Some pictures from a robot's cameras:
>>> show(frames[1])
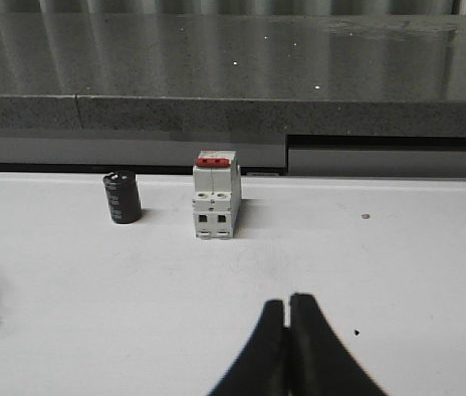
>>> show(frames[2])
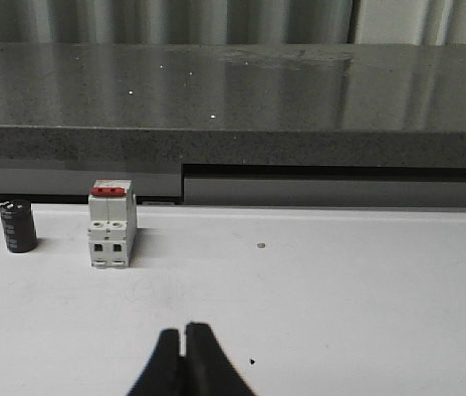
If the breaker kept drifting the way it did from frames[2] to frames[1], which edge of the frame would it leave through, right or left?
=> Right.
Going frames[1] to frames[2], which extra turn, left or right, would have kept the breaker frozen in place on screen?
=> Left.
